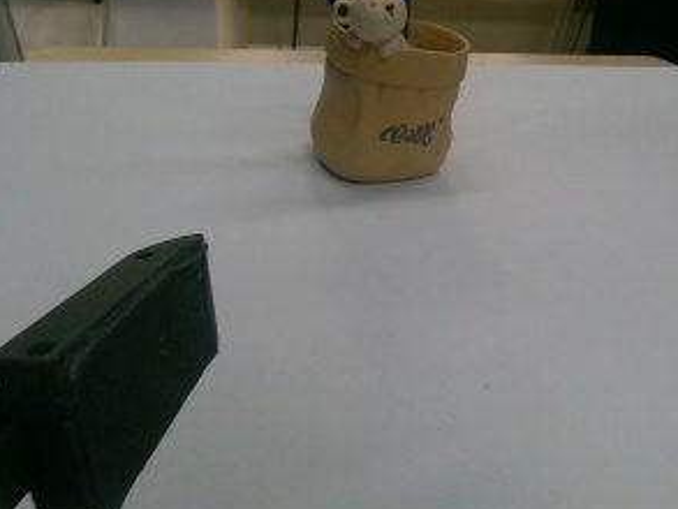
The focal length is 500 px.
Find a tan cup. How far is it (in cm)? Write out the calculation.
Location: (380, 121)
Endpoints: (322, 88), (450, 113)
Apparent size = √((450 - 322)² + (113 - 88)²) = 130 px
True size ≈ 7.1 cm
Depth = focal length · true size / apparent size = 500 · 7.1 / 130 = 27.3 cm
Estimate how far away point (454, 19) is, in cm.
175.8
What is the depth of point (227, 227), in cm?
23.9
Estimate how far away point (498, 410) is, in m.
0.181
